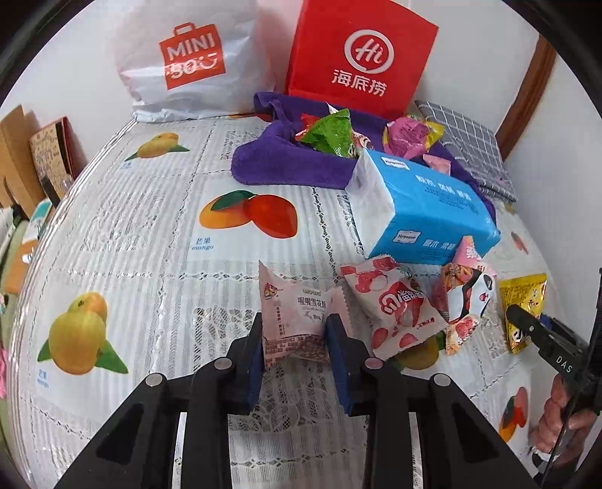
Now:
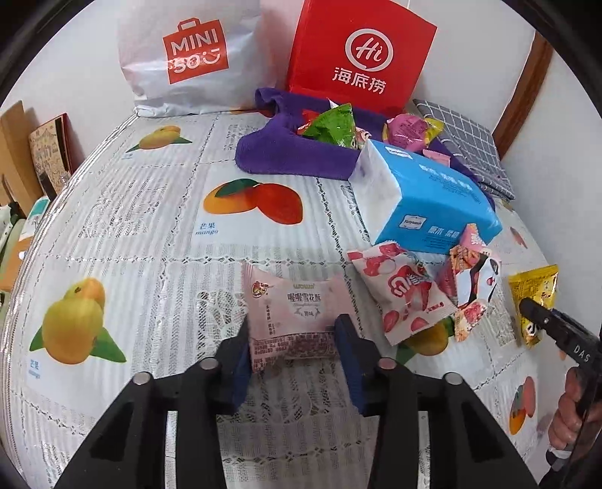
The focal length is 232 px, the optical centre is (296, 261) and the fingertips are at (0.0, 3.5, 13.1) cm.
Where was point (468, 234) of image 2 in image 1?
[464, 247]
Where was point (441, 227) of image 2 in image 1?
[437, 240]
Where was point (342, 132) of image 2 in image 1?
[339, 140]
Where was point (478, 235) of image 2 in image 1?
[474, 248]
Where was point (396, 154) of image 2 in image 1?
[392, 165]
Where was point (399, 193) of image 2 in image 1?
[392, 209]
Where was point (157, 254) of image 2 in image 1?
[155, 269]
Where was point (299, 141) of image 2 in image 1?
[294, 152]
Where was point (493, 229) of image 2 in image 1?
[491, 240]
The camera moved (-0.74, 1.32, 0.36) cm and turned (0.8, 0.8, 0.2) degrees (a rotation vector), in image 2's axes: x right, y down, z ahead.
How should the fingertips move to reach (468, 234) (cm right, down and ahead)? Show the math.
Match in image 1: (464, 247)
Lens distortion: too large to triangulate
Estimated depth ≈ 15.9 cm
Right of the camera ≈ 14.9 cm
Down from the camera ≈ -2.3 cm
Offset = (right, down, depth) − fingertips = (14.9, -2.3, 15.9) − (0.0, 3.5, 13.1) = (14.9, -5.8, 2.8) cm
Would closing now pinch that exact spot? no
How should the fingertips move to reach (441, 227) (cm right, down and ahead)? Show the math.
Match in image 1: (437, 240)
Lens distortion: too large to triangulate
Estimated depth ≈ 16.9 cm
Right of the camera ≈ 12.5 cm
Down from the camera ≈ -2.9 cm
Offset = (right, down, depth) − fingertips = (12.5, -2.9, 16.9) − (0.0, 3.5, 13.1) = (12.5, -6.4, 3.8) cm
Would closing now pinch that exact spot? no
